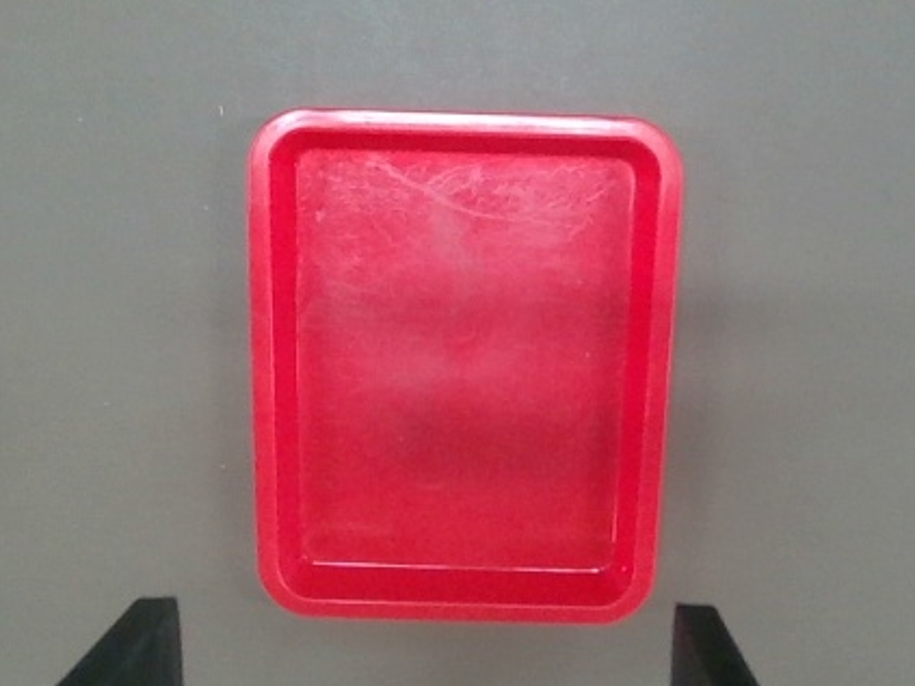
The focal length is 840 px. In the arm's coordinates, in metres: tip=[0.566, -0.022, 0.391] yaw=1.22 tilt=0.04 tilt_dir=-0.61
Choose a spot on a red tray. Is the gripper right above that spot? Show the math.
Red tray: pixel (455, 355)
Spot straight below the gripper: (473, 315)
Offset right in the picture ≈ -0.013 m
Offset up in the picture ≈ -0.026 m
Picture right, in the arm's axes = (cos(yaw), sin(yaw)) = (cos(1.22), sin(1.22)) = (0.344, 0.939)
Picture up, in the arm's axes = (-sin(yaw), cos(yaw)) = (-0.939, 0.344)
Move = offset right × picture right + offset up × picture up = -0.013 × (0.344, 0.939) + (-0.026) × (-0.939, 0.344) = (0.020, -0.021) m
Target = tip + move = (0.566, -0.022) + (0.020, -0.021) = (0.586, -0.043) m
Distance to move = √(0.020² + (-0.021)²) = 0.029 m
Lined up (within 0.02 m)? 0.029 ≥ 0.02, so no
